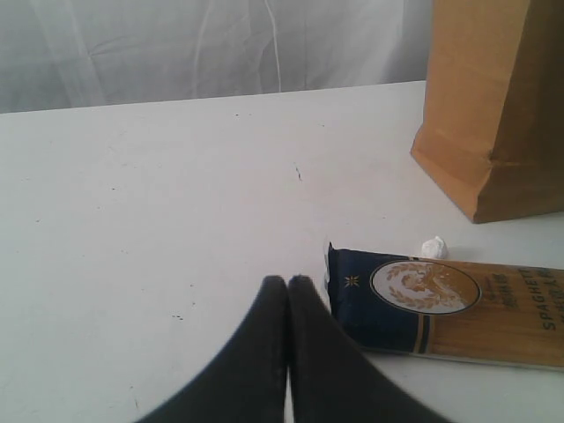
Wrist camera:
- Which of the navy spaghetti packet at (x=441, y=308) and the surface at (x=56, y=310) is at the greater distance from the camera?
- the surface at (x=56, y=310)
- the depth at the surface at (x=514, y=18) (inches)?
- 12.4 inches
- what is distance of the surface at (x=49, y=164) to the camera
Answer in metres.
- 0.541 metres
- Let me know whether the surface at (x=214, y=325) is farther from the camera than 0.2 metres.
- yes
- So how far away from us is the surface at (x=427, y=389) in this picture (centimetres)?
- 27.5 centimetres
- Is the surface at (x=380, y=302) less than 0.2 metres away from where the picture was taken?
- no
